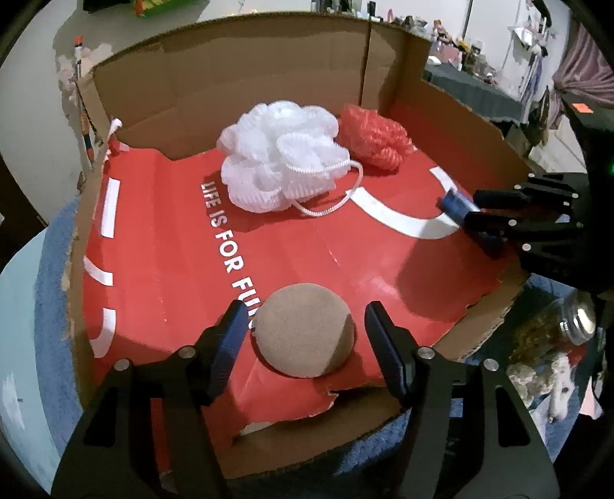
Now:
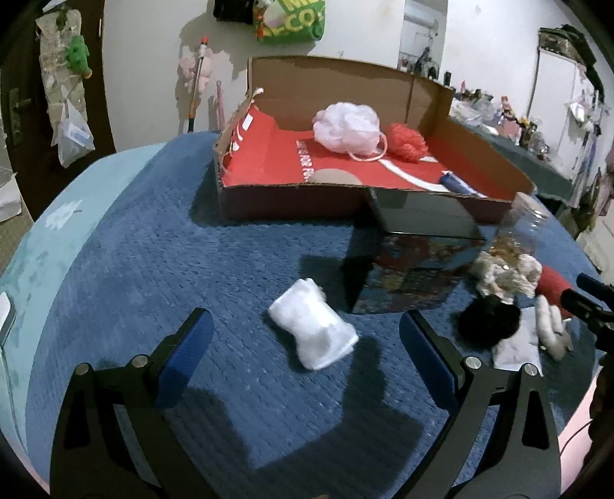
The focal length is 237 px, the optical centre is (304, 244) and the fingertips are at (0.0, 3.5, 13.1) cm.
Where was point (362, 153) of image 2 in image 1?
[320, 197]
